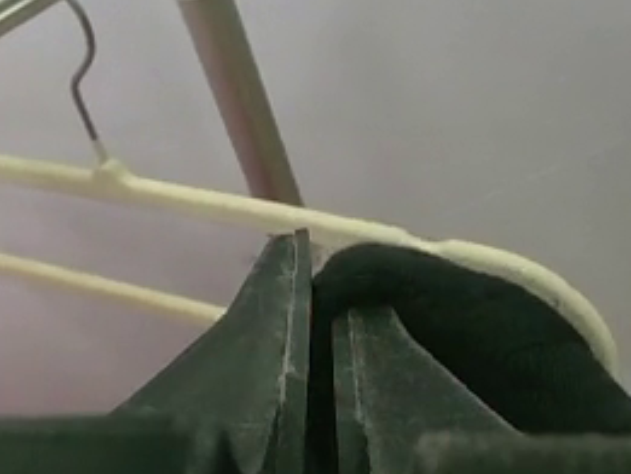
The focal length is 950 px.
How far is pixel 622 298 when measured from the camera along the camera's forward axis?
720mm

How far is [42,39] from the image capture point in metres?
0.495

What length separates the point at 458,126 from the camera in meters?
0.594

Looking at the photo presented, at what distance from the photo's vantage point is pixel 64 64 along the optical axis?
505 mm

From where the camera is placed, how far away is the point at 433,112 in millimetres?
584

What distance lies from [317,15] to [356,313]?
438 mm

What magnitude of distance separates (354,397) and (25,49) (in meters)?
0.453

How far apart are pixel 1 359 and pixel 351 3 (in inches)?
12.14

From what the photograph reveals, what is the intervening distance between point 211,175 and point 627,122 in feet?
0.922

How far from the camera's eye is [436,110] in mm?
583

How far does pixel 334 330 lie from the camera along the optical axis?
106 mm

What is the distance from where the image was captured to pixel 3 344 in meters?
0.594

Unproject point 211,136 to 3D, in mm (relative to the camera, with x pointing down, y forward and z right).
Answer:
(-59, 552, -61)

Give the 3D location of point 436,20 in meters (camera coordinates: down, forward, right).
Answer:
(-0.128, 0.549, 0.071)

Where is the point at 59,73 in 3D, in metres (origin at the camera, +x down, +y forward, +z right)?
(-0.089, 0.507, -0.139)

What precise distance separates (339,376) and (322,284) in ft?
0.097

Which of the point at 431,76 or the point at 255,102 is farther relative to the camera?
the point at 431,76

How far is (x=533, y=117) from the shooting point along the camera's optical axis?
605 millimetres
